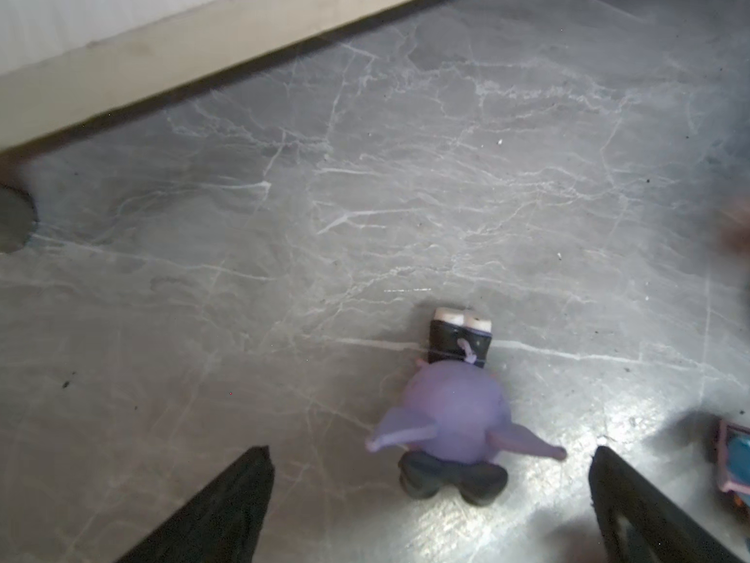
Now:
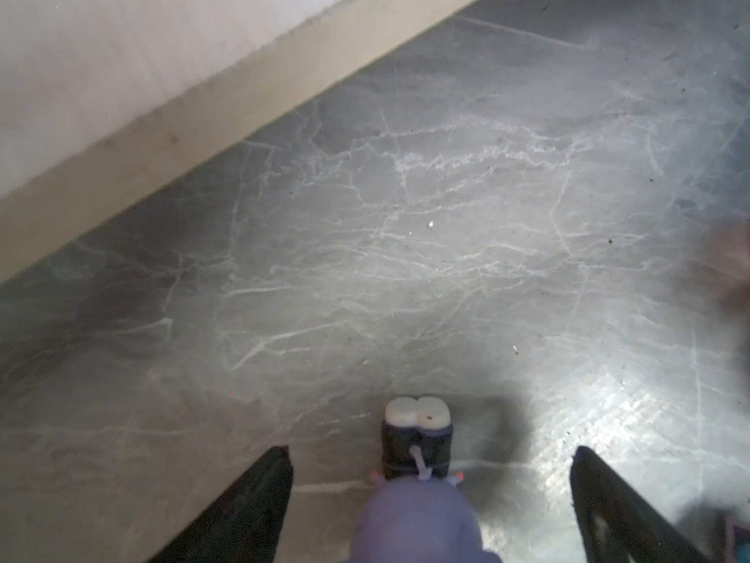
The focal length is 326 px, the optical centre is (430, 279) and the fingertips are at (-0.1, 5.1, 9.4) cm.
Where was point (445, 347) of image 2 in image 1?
[500, 244]
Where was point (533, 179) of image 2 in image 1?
[589, 119]
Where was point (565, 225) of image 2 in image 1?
[612, 161]
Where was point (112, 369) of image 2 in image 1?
[213, 217]
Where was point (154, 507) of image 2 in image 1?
[236, 337]
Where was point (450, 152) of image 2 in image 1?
[522, 85]
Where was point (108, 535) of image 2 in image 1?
[193, 355]
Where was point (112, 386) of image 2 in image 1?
[212, 231]
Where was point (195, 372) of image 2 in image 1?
[286, 230]
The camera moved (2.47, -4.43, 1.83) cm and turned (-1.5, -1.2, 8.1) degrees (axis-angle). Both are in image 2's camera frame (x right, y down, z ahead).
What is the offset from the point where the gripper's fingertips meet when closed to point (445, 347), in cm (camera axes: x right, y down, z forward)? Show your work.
Match in image 1: (500, 244)
Lens distortion: small
Corrected for the turn = (500, 244) rotated by (1.5, 1.2, -8.1) degrees = (501, 225)
Shift in y = 225 - 347 = -122 px
Pixels from centre = 225 - 279 = -54 px
Depth = (focal length × move down - pixels from centre × move ahead) / shift = (326 × (-4.43) - (-54) × 1.83) / (-122) = (-1444.18 - (-98.82)) / (-122) = -1345.36 / (-122) = 11.0 cm
Right of the camera ≈ 0.5 cm
Down from the camera ≈ 2.1 cm
Offset = (right, down, depth) - fingertips = (0.5, 2.1, 11.0) - (-0.1, 5.1, 9.4) = (0.6, -3.0, 1.6) cm
Between the fingers? no
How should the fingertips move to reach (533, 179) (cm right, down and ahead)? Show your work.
Match in image 1: (589, 119)
Lens distortion: small
Corrected for the turn = (589, 119) rotated by (1.5, 1.2, -8.1) degrees = (574, 85)
Shift in y = 85 - 179 = -94 px
Pixels from centre = 85 - 279 = -194 px
Depth = (focal length × move down - pixels from centre × move ahead) / shift = (326 × (-4.43) - (-194) × 1.83) / (-94) = (-1444.18 - (-355.02)) / (-94) = -1089.16 / (-94) = 11.6 cm
Right of the camera ≈ 3.6 cm
Down from the camera ≈ -3.3 cm
Offset = (right, down, depth) - fingertips = (3.6, -3.3, 11.6) - (-0.1, 5.1, 9.4) = (3.7, -8.4, 2.2) cm
Between the fingers? no
